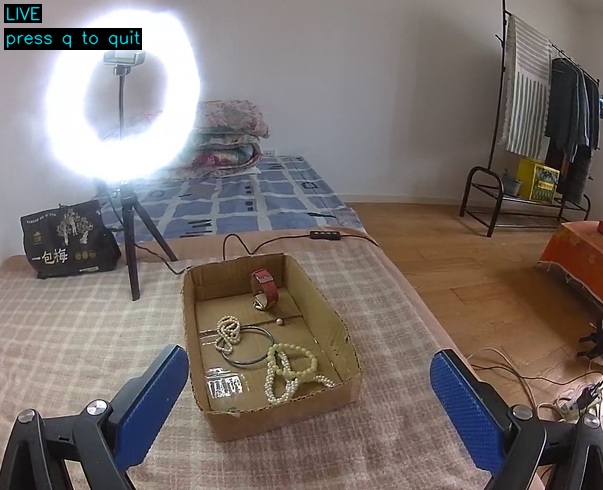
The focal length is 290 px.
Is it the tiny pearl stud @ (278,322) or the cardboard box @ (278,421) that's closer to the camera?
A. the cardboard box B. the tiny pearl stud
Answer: A
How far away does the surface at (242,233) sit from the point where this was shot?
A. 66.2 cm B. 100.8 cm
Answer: A
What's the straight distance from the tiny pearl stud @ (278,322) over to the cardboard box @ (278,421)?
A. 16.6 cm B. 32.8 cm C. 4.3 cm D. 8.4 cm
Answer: A
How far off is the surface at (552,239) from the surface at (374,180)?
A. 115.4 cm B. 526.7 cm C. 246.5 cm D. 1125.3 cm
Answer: A
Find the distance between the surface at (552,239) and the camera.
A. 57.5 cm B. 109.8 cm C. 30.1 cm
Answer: B
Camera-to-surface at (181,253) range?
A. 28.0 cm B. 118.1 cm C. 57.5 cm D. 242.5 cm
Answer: C
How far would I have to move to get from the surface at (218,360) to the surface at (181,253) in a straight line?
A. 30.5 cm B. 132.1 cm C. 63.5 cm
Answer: A
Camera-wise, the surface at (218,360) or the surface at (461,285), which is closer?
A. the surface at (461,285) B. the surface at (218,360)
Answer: B
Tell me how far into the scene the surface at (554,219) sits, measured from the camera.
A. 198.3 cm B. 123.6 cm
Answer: A
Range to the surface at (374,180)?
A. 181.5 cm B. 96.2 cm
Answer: A
